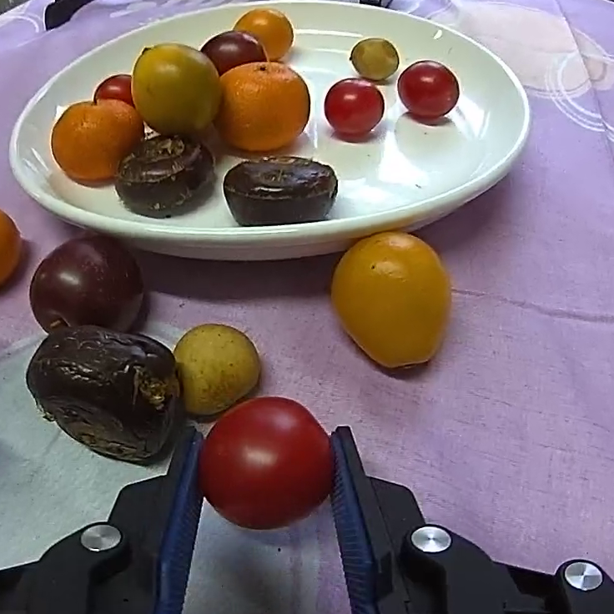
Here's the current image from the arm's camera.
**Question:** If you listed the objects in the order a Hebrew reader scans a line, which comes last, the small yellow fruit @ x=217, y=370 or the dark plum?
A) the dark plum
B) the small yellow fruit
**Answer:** A

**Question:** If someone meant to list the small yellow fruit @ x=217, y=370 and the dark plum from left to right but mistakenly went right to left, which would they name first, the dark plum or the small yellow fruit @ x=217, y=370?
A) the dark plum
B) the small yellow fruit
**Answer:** B

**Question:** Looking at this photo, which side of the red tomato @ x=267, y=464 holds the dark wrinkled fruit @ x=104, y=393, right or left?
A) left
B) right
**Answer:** A

